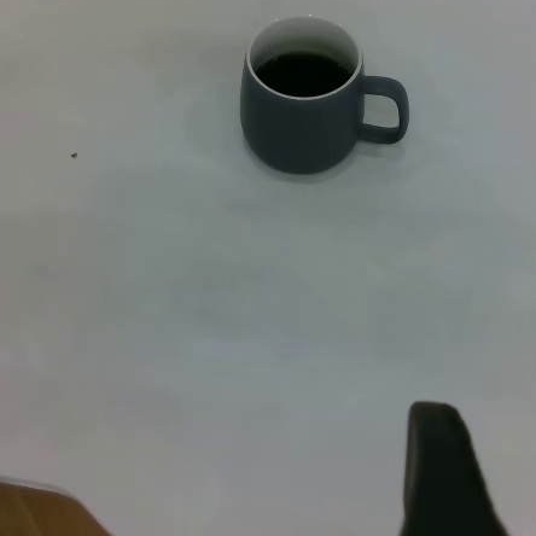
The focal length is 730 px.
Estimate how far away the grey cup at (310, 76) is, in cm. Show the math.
True span ≈ 11.1 cm
Opposite edges: (288, 18), (343, 159)
Apparent span = sqrt((343 - 288)^2 + (159 - 18)^2) = 151 px
Depth = focal length * true span / apparent span = 730 * 11.1 / 151 = 53.7 cm
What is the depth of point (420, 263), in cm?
53.8
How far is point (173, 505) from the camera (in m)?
0.446
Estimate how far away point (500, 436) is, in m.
0.477
